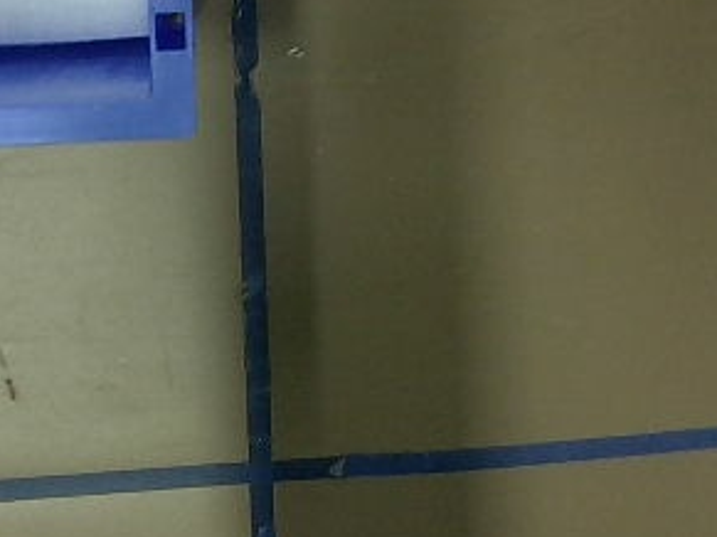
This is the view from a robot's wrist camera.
Is the surface at <555, 493> at less than 0.38 meters from the camera? -> nope
In this picture, how far from the camera is the surface at <604, 496> in meters? -> 0.507
How far does the camera sit from the surface at <484, 331> in meters? -> 0.480
Can you measure the surface at <604, 496> to the surface at <186, 200> in meters? -> 0.221
